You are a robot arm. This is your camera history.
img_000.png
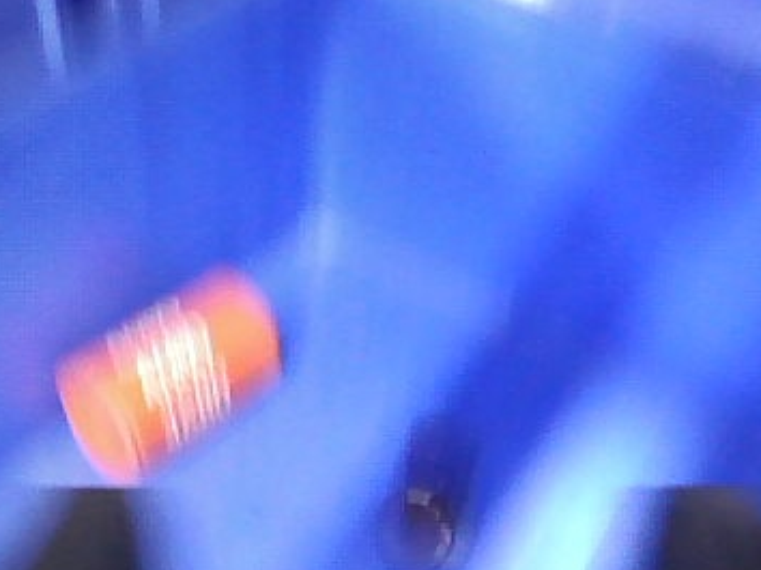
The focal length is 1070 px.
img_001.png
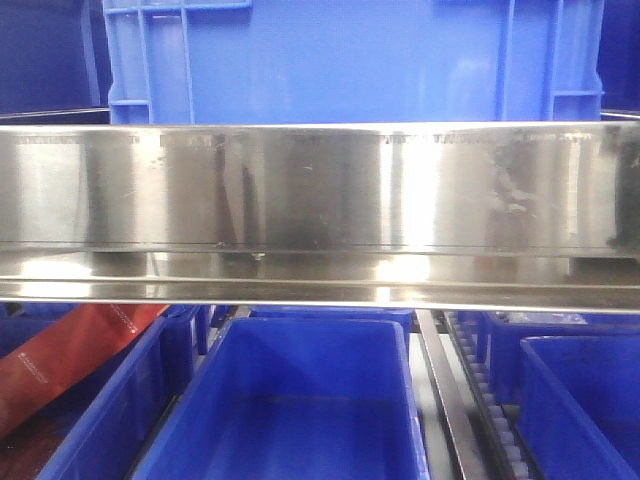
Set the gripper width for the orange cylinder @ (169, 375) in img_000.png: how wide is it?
5.3 cm
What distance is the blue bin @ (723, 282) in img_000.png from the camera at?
46.5 cm
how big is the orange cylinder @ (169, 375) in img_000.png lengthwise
9.3 cm
